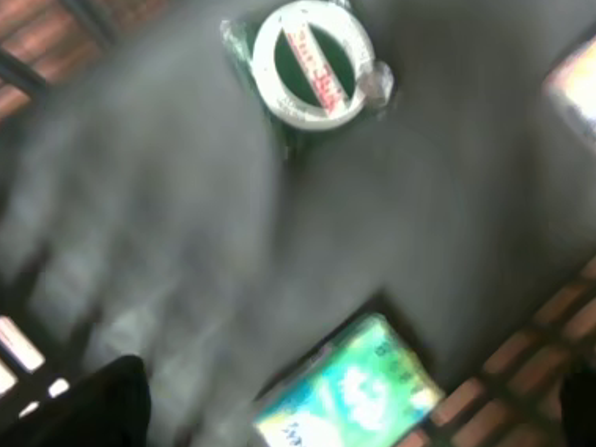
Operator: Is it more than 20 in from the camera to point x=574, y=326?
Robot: no
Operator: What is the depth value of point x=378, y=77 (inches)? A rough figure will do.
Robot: around 9 in
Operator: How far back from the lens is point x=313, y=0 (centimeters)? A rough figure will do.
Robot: around 23 cm
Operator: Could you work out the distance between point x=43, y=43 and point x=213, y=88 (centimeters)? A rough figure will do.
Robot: around 7 cm
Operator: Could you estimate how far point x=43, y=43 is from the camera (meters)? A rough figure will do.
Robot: around 0.21 m
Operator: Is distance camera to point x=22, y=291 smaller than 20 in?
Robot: yes
